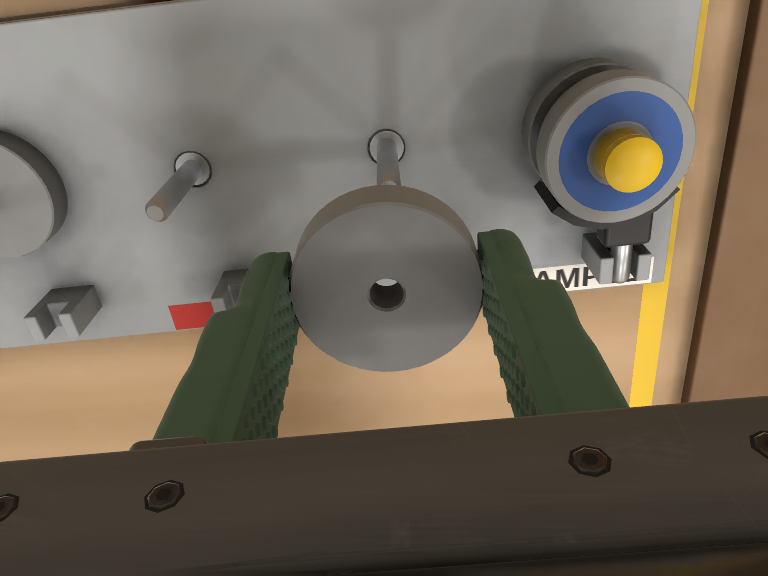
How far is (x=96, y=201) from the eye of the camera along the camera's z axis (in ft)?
0.805

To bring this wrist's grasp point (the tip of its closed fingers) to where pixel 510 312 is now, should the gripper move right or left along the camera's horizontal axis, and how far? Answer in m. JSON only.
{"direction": "right", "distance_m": 0.025}

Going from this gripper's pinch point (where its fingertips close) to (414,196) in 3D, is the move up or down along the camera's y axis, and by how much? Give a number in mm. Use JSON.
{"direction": "up", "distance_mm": 18}

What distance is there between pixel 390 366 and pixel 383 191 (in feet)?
0.158

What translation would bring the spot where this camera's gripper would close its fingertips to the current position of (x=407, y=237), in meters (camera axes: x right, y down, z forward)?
(0.005, -0.008, -0.020)

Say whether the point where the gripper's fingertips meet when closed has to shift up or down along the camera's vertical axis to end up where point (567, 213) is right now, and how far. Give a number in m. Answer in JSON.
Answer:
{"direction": "up", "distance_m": 0.023}

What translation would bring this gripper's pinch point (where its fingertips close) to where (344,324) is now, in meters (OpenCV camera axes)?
(-0.011, 0.014, -0.007)

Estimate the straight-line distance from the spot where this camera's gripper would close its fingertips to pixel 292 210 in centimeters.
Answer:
9.7

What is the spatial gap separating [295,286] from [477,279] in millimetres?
46

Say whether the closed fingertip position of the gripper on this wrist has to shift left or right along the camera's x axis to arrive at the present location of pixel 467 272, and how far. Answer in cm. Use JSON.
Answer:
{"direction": "right", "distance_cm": 2.0}

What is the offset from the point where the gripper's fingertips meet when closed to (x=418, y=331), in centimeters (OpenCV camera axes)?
(0.8, 1.6, -0.6)

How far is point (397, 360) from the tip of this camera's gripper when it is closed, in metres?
0.024

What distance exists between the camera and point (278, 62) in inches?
8.64

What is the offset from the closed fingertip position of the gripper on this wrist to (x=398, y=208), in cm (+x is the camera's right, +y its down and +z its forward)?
(0.3, -1.5, -2.3)

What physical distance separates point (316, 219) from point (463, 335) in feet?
0.161

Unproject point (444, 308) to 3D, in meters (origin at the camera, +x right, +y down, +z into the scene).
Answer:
(0.016, 0.005, 0.154)

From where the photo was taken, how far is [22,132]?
0.758 ft

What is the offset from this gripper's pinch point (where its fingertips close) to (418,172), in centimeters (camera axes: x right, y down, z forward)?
(1.3, -4.3, 7.7)

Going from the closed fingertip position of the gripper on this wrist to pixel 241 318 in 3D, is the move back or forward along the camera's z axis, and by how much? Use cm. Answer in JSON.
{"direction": "back", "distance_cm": 3.4}

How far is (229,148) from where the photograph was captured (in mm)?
235
